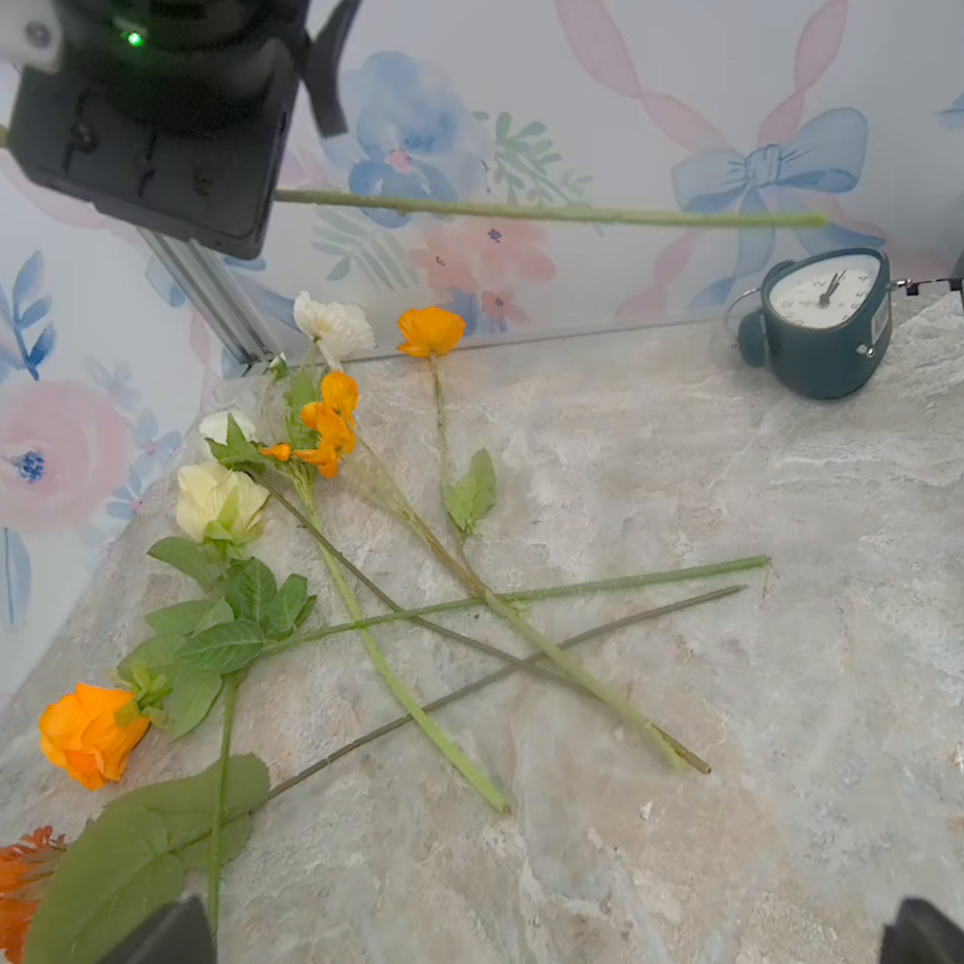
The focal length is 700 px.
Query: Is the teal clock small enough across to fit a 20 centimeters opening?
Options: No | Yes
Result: Yes
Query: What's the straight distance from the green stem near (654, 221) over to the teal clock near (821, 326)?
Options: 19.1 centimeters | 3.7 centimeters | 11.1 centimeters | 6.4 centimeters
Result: 19.1 centimeters
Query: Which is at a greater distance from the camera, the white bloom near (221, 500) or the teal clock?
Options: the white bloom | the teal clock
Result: the white bloom
